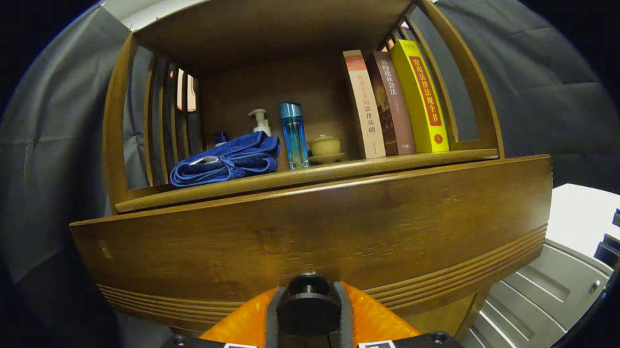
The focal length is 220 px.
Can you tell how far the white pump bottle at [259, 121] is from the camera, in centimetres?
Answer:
62.2 centimetres
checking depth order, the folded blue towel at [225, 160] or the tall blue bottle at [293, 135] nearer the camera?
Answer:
The folded blue towel
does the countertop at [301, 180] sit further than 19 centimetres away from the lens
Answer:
Yes
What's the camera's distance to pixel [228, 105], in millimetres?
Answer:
652 millimetres
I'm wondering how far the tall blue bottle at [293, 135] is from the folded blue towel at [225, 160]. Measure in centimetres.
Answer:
26.8 centimetres
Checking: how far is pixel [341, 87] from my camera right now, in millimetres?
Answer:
649 millimetres
